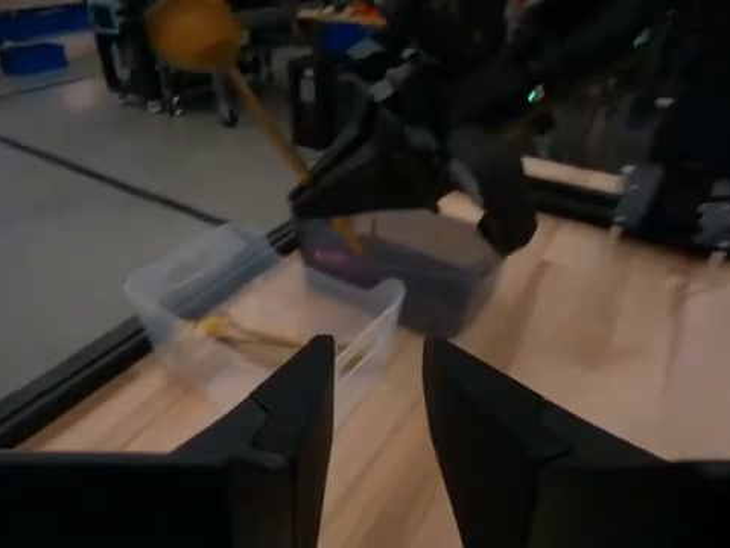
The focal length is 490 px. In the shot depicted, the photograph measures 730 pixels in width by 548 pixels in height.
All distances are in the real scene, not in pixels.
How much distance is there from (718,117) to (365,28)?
2.845 metres

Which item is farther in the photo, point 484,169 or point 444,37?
point 444,37

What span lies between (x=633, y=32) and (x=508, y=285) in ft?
1.024

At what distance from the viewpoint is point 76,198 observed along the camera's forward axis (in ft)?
8.303

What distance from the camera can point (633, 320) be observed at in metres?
0.489

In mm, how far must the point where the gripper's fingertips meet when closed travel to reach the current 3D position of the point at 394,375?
316

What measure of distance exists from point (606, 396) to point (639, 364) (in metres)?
0.058

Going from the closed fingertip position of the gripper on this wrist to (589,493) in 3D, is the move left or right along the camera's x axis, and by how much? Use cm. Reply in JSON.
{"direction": "right", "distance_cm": 1.8}

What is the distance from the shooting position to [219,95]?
3.559 metres

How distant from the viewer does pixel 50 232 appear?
7.337ft

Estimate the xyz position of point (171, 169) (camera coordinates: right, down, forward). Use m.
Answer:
(-1.155, -0.619, 2.874)

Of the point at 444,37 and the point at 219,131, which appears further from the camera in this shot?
the point at 219,131

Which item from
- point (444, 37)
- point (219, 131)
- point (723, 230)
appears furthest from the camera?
point (219, 131)

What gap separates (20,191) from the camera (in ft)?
8.516

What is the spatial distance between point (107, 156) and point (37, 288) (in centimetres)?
144.4

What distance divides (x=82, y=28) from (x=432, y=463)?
606.9 centimetres

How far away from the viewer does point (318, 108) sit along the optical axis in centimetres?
304.0

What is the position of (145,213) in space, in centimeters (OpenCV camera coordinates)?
(-110.2, -30.1, 241.1)

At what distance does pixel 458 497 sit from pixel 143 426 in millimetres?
343

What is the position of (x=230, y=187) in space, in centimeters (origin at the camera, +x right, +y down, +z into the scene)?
(-74.8, -47.5, 269.9)

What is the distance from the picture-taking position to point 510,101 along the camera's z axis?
249 millimetres

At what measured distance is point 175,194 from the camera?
8.538 feet

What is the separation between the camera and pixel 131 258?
2077mm

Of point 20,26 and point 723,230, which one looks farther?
point 20,26

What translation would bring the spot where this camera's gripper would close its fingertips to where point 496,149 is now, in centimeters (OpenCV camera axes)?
(4.7, -6.9, 8.9)

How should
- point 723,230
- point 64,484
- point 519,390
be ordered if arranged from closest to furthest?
point 64,484, point 519,390, point 723,230

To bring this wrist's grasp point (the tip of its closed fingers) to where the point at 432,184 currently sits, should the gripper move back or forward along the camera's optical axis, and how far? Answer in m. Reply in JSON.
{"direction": "forward", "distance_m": 0.147}
